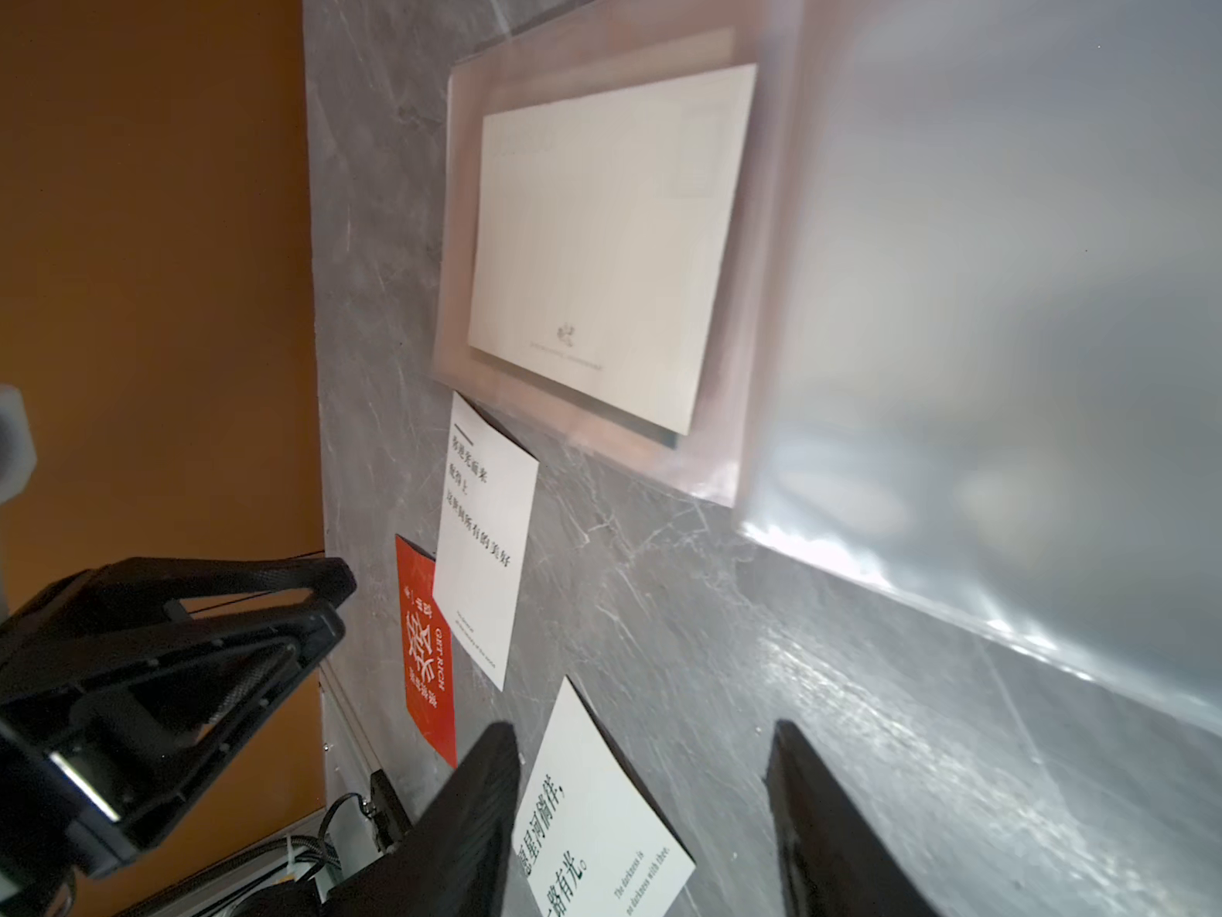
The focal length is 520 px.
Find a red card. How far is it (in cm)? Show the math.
Pixel: (426, 633)
Endpoints: (419, 550), (434, 748)
Size in the image = √((434 − 419)² + (748 − 550)²) = 199 px
Real size ≈ 14.6 cm
Depth = focal length × real size ÷ size in the image = 520 × 14.6 ÷ 199 = 38.2 cm
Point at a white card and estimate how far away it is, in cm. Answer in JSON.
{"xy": [606, 868], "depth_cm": 25.2}
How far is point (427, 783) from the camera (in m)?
0.425
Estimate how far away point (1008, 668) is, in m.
0.124
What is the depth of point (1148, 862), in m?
0.110
